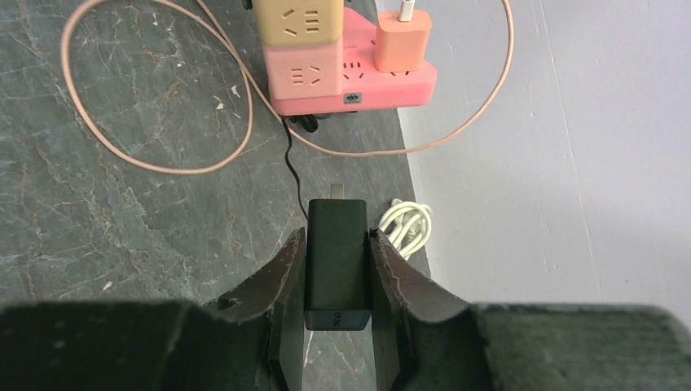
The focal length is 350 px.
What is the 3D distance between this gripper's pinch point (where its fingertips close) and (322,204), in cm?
1.6

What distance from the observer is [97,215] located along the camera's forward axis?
0.670 feet

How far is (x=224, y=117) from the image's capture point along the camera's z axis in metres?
0.294

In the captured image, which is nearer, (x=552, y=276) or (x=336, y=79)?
(x=336, y=79)

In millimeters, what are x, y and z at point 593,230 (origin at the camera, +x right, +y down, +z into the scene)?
(357, 48, 499)

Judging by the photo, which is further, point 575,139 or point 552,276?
point 552,276

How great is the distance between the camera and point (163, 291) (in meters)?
0.228

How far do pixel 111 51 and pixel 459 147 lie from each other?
495 millimetres

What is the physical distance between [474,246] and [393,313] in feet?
1.841

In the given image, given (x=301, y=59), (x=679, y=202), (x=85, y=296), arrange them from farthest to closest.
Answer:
(x=679, y=202) > (x=301, y=59) > (x=85, y=296)

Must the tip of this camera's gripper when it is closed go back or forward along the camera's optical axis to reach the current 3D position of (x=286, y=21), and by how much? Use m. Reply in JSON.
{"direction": "forward", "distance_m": 0.073}

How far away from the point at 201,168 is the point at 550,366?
0.887 ft

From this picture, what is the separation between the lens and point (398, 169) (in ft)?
1.855

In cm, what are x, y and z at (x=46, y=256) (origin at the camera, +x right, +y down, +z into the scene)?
(-15.5, 3.1, 18.2)

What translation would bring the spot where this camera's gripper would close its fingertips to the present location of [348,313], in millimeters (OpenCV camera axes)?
(3, 25, -22)

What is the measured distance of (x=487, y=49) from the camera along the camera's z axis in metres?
0.545

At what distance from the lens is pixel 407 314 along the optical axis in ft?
0.208

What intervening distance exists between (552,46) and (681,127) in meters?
0.191

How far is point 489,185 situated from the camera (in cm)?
56.6

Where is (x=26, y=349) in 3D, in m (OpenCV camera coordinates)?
(-0.029, 0.014, 0.032)

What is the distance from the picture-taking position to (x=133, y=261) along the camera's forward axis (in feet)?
0.710

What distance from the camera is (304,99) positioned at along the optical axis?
0.986 ft

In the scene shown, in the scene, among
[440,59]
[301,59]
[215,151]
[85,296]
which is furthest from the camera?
[440,59]

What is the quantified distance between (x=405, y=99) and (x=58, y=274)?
27.9 centimetres

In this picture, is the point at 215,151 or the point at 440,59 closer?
the point at 215,151

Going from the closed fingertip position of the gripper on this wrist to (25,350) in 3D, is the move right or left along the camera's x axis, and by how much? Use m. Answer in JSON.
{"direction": "left", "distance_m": 0.027}

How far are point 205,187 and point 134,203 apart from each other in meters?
0.055
